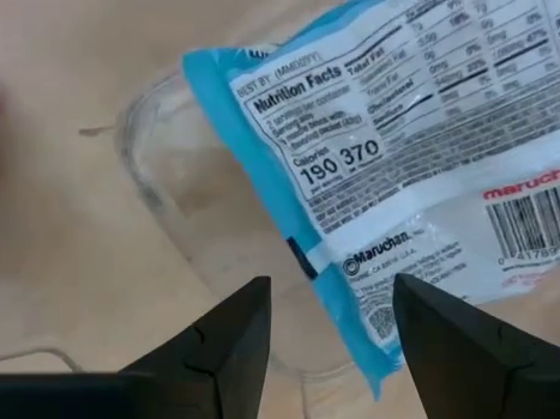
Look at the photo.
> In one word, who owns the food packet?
Unknown
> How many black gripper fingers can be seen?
There are two black gripper fingers.
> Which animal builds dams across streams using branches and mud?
Beavers build dams across streams using branches and mud.
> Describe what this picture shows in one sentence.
A blue and white Maruchan packet with its nutrition label facing up lies partly over a clear plastic object on a light tan surface, with two black gripper fingers at the bottom edge.
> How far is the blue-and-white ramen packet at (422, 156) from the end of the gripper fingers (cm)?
4.7 cm
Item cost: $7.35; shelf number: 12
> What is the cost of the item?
The item costs $7.35.
